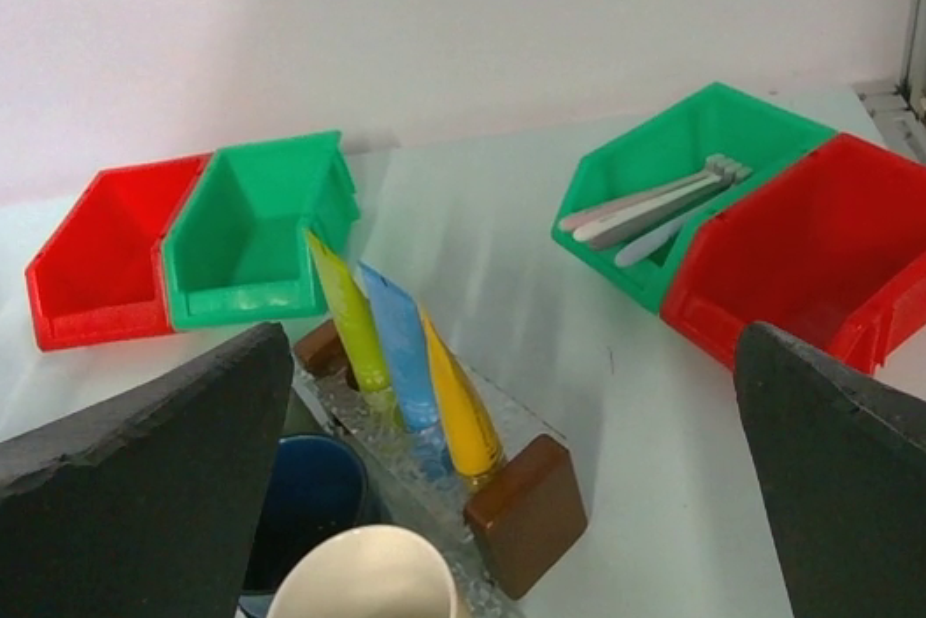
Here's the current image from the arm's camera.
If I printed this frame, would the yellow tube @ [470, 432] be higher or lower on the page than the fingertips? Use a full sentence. In the frame, the yellow tube @ [470, 432] appears lower than the fingertips.
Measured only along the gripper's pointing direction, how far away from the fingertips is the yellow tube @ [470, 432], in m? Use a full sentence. The along-axis distance from the fingertips to the yellow tube @ [470, 432] works out to 0.083 meters.
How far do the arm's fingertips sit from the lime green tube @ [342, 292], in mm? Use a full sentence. The gap from the gripper tips to the lime green tube @ [342, 292] is around 268 millimeters.
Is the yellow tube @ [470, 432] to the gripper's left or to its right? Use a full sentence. In the photo, the yellow tube @ [470, 432] is found to the left of the gripper.
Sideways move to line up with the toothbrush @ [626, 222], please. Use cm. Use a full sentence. The arm's lateral step to align the jaws with the toothbrush @ [626, 222] is 8.2 centimeters right.
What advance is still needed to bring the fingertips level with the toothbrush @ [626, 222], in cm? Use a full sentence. Along where the gripper points, the separation between its tips and the toothbrush @ [626, 222] is 27.5 centimeters.
